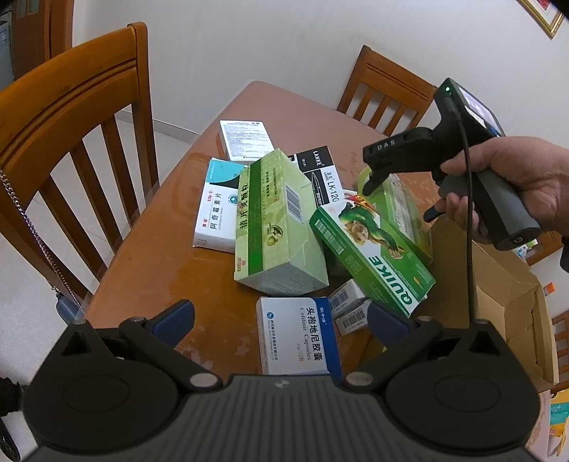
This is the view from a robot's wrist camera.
- Work out whether the black LANKE box at <320, 174> or the green QUIKE box at <369, 253> is the more distant one.
= black LANKE box
- Tell me the distance between the black LANKE box at <320, 174> and the open cardboard box at <498, 295>. Use centimeters. Number only.
= 44.0
- How far is the big pale green box at <275, 227> to the wooden table at <152, 269>, in centimeters? Number only.
= 13.0
- What is the true 3D distance from point <354, 307> to the green QUIKE box at <369, 253>, in centimeters? Number only.
= 5.7
- From the camera's point of view, which is nearer: the open cardboard box at <498, 295> or the big pale green box at <275, 227>?
= big pale green box
- what depth is point <392, 430> at
Use centimeters. Number only.
= 4.0
- What is the direct line distance between point <381, 180> and point <205, 168>, in centimeters? Number only.
= 22.8
